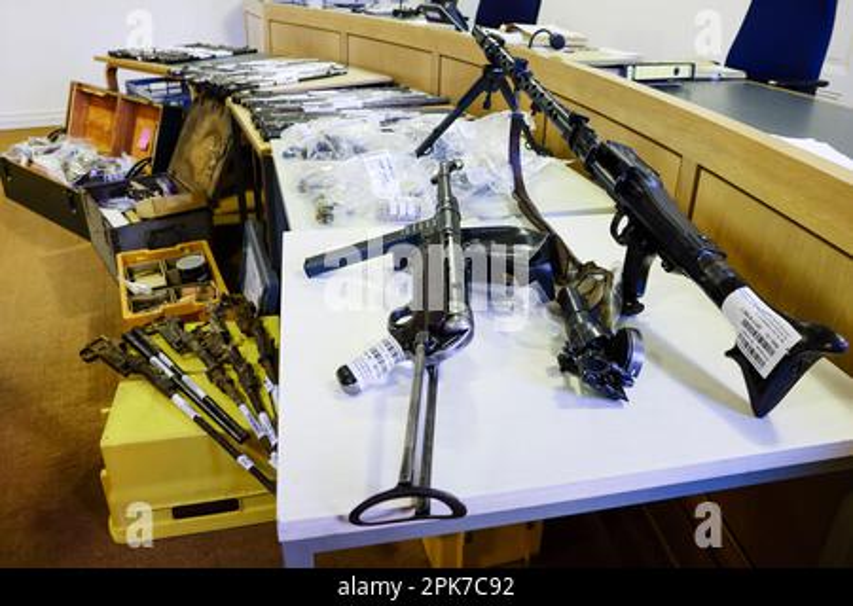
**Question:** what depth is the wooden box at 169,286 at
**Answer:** That's 105.0 in.

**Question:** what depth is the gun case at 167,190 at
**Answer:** That's 122.4 in.

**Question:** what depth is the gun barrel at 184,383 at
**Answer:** That's 83.6 in.

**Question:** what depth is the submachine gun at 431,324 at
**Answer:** That's 56.3 in.

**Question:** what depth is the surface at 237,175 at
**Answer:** That's 121.9 in.

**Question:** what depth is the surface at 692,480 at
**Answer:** That's 54.7 in.

